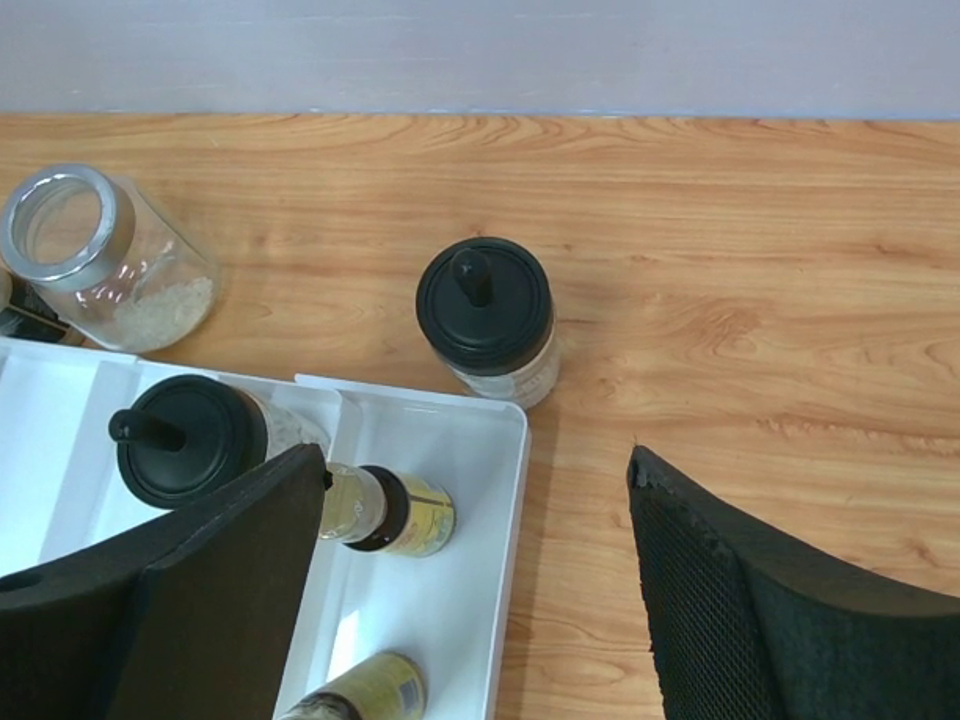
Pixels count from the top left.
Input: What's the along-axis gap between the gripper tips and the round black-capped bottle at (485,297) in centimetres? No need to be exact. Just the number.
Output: 13
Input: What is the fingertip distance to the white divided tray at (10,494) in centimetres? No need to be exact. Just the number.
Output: 41
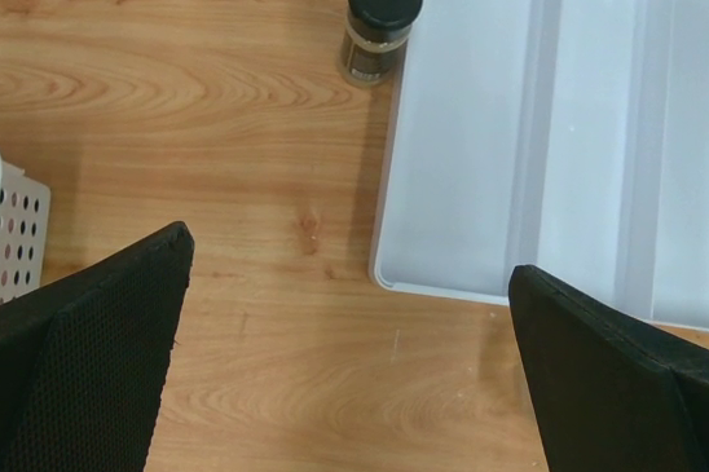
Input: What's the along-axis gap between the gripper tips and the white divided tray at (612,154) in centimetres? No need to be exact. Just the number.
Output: 21
